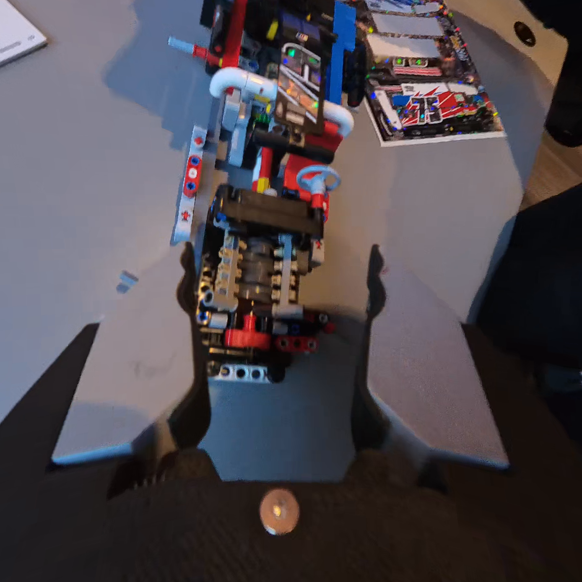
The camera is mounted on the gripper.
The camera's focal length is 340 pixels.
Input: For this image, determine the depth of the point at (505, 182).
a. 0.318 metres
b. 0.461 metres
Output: a. 0.318 metres
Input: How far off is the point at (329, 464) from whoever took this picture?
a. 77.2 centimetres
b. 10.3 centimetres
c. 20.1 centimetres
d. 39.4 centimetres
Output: c. 20.1 centimetres
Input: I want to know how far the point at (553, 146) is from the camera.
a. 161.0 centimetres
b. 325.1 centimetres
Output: a. 161.0 centimetres
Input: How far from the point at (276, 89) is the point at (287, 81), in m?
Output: 0.006 metres.
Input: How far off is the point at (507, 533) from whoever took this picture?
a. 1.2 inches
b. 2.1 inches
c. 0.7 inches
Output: b. 2.1 inches
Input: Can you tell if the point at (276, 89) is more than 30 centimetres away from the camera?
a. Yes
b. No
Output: b. No
